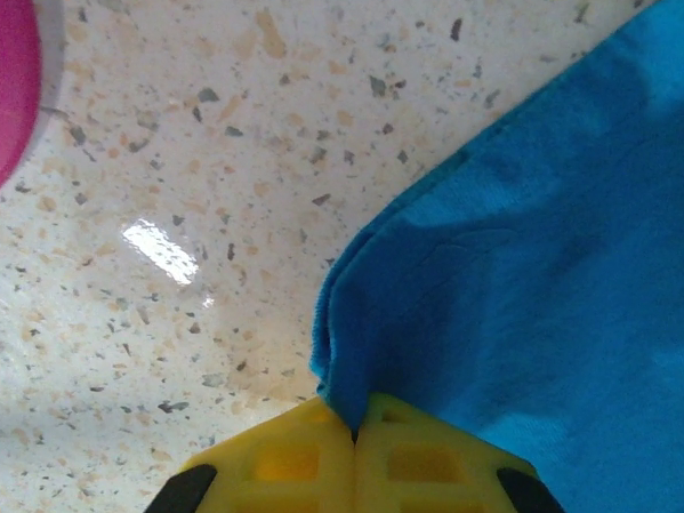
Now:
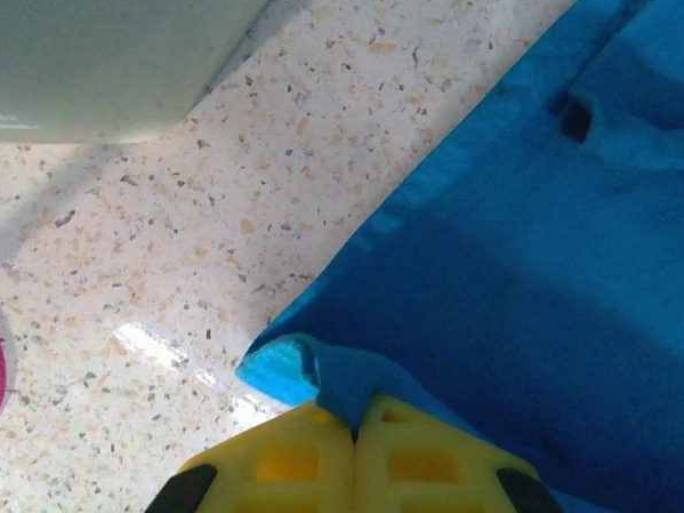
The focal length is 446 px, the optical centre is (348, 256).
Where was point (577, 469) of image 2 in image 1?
out of view
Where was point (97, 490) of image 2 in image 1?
[194, 329]
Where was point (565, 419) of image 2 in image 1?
out of view
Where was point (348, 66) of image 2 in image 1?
out of view
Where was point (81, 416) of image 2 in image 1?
[180, 182]
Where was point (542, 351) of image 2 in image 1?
out of view
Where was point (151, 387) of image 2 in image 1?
[322, 135]
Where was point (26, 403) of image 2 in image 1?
[78, 144]
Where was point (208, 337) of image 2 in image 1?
[454, 36]
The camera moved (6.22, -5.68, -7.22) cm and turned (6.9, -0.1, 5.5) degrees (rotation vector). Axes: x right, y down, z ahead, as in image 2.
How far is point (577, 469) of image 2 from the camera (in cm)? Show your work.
In image 1: out of view, so can't triangulate
Estimated depth ≈ 16.0 cm
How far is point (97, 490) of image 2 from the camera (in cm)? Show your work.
In image 1: (194, 329)
Lens distortion: small
With the camera's turn undone = (194, 329) rotated by (-6.9, 0.1, -5.5) degrees = (201, 400)
Parallax in x = 201 − 97 = 104 px
Pixels from centre = 201 − 348 = -147 px
Depth = (focal length × move right − pixels from centre × move ahead) / parallax = (446 × 6.22 − (-147) × (-7.22)) / 104 = (2774.12 − 1061.34) / 104 = 1712.78 / 104 = 16.5 cm
